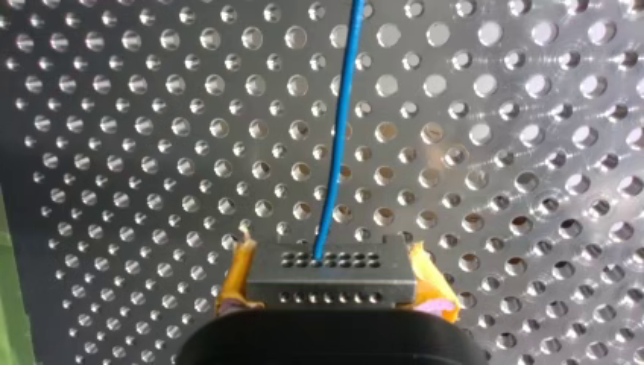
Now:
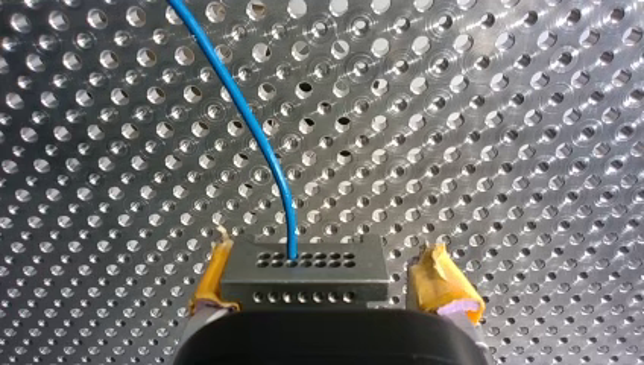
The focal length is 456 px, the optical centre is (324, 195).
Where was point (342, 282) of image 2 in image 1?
moved
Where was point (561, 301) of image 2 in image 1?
out of view
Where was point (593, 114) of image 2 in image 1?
out of view
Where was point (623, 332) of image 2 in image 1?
out of view
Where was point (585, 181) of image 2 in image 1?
out of view
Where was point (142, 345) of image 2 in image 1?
out of view
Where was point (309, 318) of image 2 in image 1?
on the gripper
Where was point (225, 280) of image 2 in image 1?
on the gripper
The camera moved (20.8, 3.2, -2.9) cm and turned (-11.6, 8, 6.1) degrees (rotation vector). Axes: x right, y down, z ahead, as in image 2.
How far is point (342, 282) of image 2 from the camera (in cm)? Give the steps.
Same point in image 1: it moved, so can't triangulate
Depth ~ 11.7 cm
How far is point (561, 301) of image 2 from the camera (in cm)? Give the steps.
Same point in image 1: out of view, so can't triangulate
Depth ~ 30.7 cm
